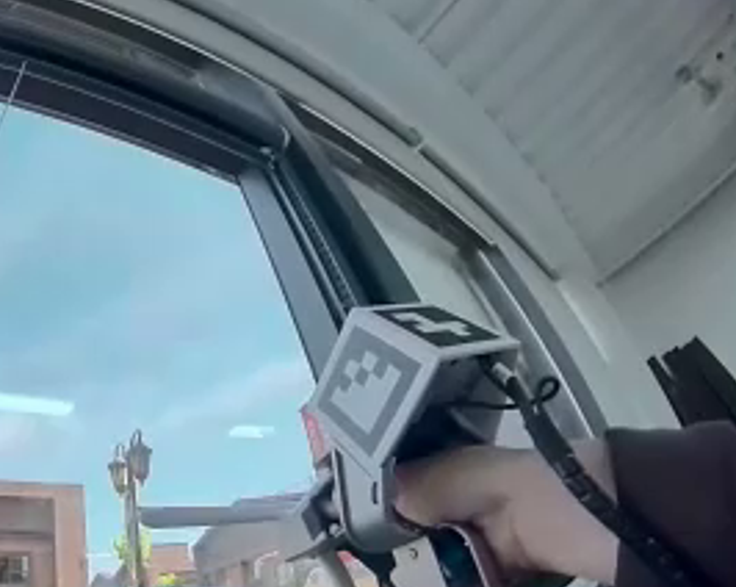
Can you tell me whether the spot at 460,472 or the spot at 397,45 is closer to the camera?
the spot at 460,472
How much extra depth does the spot at 444,95 have over the spot at 341,408 (m)?
~1.63 m
Checking: how far is the spot at 427,67 from my camera right now (m)?
~1.75 m
depth from camera for the spot at 255,203
Give it in m.
~0.67 m
Find the depth of the spot at 449,81. Give it in m.
~1.87 m
Distance between the spot at 460,472 and the spot at 449,81 please
Give it in m.
~1.96 m
Calculate the distance from the spot at 444,95 to the spot at 341,408. Give it in m.
~1.89 m
